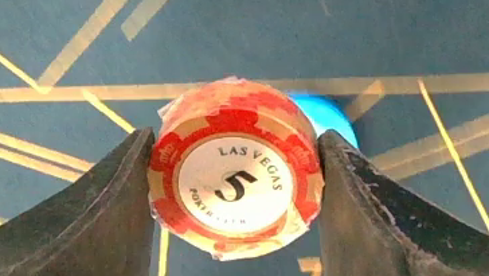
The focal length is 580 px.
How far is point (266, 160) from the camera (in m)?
0.130
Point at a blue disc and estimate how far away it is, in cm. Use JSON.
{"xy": [331, 115], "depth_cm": 23.1}
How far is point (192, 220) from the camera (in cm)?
13.6
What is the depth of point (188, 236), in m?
0.138
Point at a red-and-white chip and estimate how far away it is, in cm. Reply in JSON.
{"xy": [235, 177], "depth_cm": 13.2}
